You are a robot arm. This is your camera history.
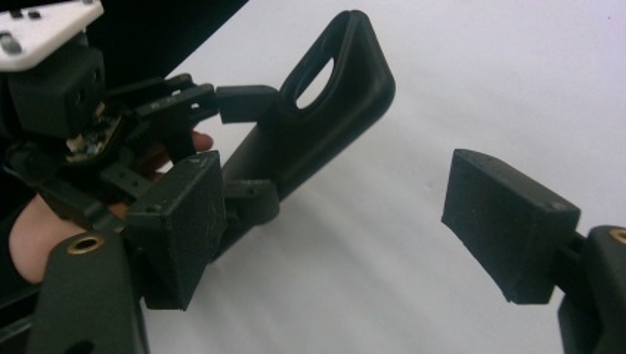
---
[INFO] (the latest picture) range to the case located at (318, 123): 146 mm
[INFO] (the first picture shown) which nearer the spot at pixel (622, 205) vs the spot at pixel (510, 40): the spot at pixel (622, 205)
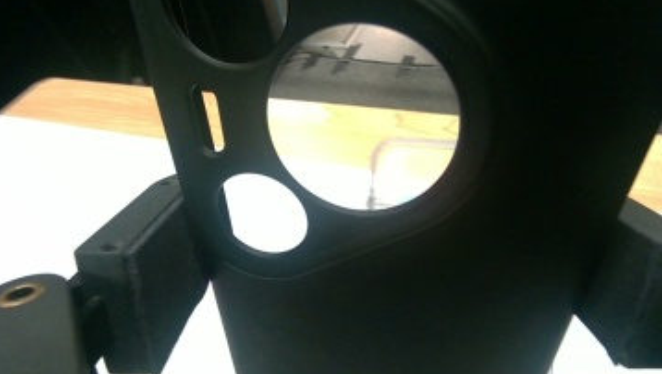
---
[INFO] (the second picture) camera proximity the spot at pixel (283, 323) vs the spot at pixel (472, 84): the spot at pixel (472, 84)
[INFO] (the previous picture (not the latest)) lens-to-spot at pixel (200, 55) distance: 459 mm
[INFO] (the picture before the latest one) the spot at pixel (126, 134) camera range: 179 mm
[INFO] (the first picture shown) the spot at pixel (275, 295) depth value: 243 mm
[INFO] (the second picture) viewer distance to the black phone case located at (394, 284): 80 mm
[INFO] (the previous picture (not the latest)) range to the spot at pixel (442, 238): 218 mm
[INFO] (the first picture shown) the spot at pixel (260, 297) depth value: 247 mm
